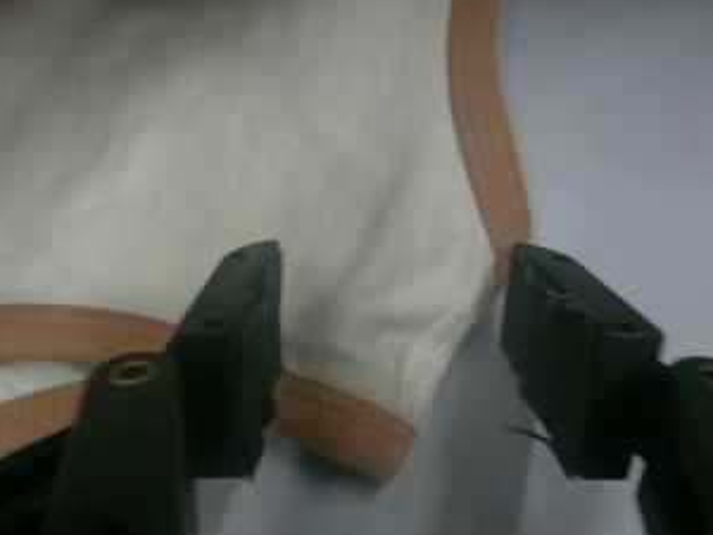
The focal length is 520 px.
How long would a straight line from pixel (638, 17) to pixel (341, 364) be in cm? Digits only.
12.9
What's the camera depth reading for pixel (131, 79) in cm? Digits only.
15.0
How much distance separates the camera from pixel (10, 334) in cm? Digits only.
10.5
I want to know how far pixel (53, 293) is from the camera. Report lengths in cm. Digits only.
11.3
